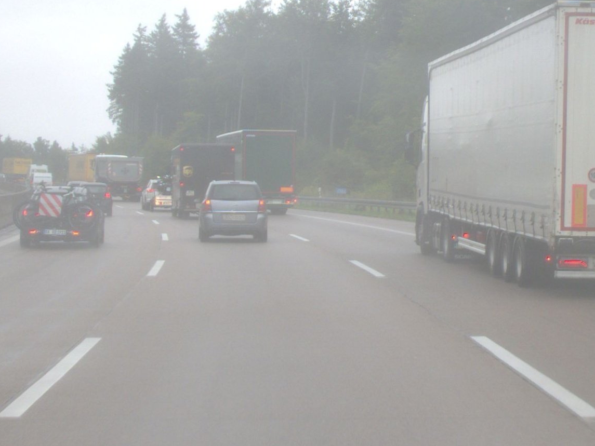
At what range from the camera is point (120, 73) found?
128ft

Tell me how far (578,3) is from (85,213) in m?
18.5

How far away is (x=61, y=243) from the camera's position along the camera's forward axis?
1533 inches

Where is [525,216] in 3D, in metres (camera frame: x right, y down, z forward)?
(3.47, -0.10, 27.09)

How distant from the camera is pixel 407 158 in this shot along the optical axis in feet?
75.7

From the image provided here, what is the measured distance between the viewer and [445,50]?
75.2ft

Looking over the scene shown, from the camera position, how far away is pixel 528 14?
22753 mm

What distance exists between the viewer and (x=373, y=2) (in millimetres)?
22900

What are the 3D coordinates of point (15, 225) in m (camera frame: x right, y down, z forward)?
(-6.12, 0.04, 38.80)

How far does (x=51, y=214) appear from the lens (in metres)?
38.7

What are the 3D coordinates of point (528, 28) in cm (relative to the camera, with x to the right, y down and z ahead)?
(298, -249, 2286)

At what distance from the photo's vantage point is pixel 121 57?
3895 centimetres

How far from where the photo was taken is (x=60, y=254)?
3891 centimetres
